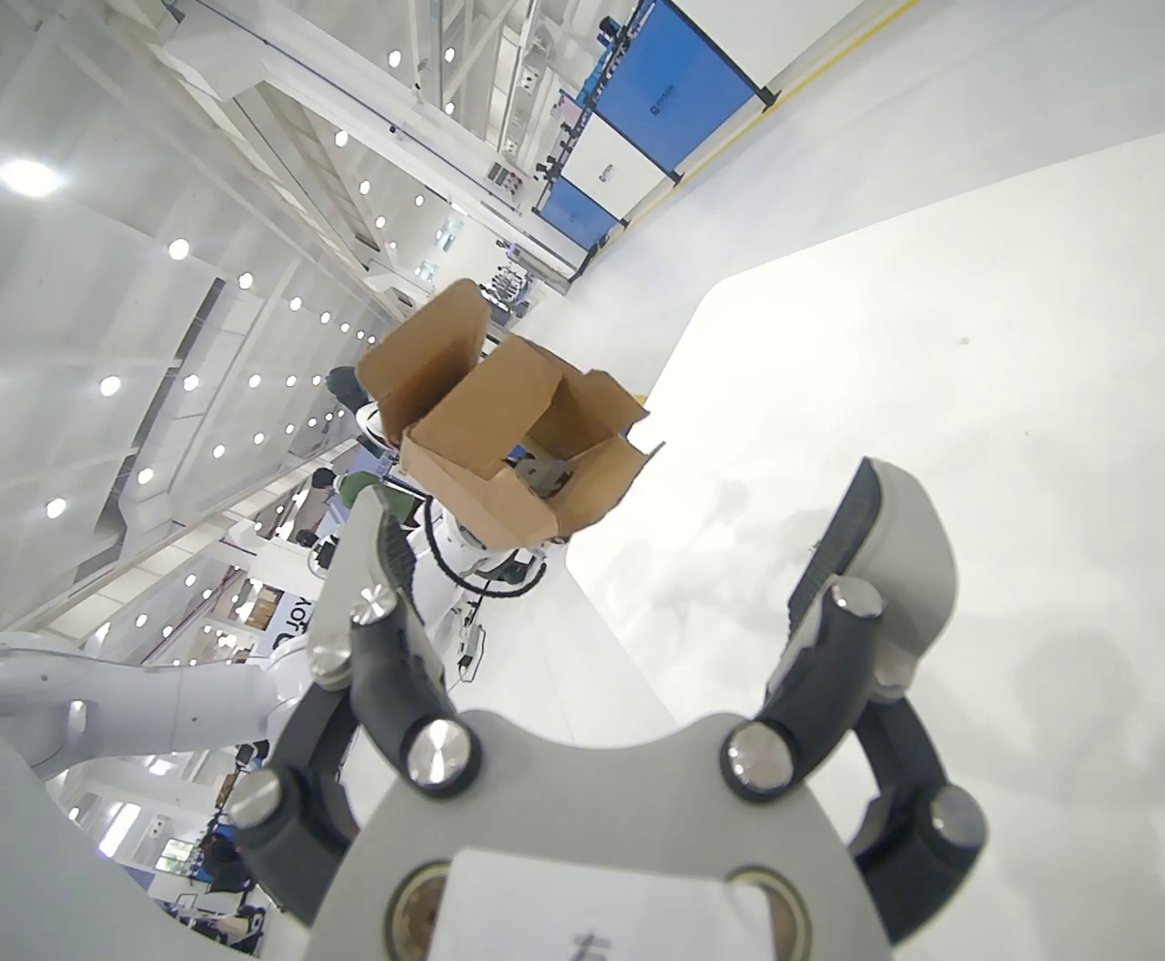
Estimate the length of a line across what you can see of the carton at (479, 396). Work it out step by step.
Actual span ≈ 13.5 cm
Edge pixels: (403, 324), (604, 515)
Span in pixels = sqrt((604 - 403)^2 + (515 - 324)^2) = 277 px
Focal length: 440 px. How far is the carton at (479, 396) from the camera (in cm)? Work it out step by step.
Distance = focal length * actual span / span in pixels = 440 * 13.5 / 277 = 21.4 cm
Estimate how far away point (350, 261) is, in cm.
596.7
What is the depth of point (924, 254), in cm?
43.8
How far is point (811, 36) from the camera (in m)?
2.79
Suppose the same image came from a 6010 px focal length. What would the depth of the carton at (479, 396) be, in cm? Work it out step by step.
Distance = focal length * actual span / span in pixels = 6010 * 13.5 / 277 = 292.9 cm
